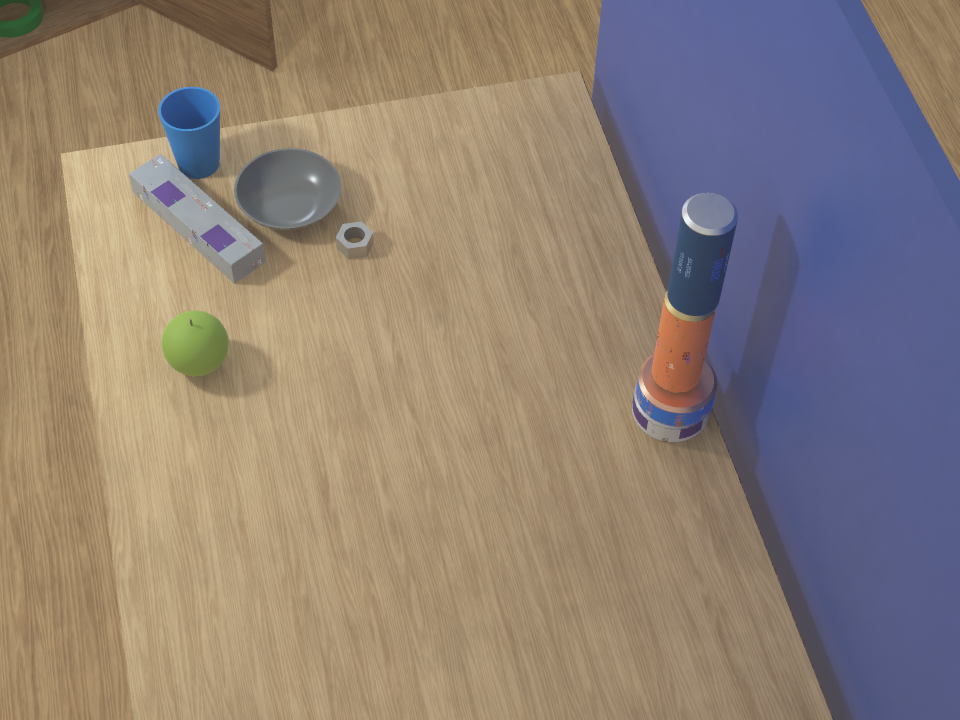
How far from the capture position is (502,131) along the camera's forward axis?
206.5 centimetres

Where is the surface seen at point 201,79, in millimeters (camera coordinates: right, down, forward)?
(-513, -516, 3014)

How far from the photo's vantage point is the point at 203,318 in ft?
5.913

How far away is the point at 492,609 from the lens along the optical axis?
167.4cm

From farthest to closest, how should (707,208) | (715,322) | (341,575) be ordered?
(715,322), (341,575), (707,208)

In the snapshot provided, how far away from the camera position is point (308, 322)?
188.3 cm

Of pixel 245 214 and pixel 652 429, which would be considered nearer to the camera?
pixel 652 429

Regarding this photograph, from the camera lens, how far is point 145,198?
197.2cm

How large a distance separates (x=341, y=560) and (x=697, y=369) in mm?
423

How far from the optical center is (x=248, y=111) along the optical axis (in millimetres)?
2969

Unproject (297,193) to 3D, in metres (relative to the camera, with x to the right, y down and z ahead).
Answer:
(-0.222, -0.203, 1.993)

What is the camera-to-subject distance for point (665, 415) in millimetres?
1749

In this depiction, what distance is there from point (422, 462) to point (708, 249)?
1.371ft

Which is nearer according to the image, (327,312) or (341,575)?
(341,575)

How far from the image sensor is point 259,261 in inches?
75.70

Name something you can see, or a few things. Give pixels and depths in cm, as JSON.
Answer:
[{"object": "nut", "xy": [351, 233], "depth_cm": 195.0}, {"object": "can", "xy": [680, 349], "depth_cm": 168.3}]

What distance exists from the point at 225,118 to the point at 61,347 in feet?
1.837

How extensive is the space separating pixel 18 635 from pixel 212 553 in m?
0.779
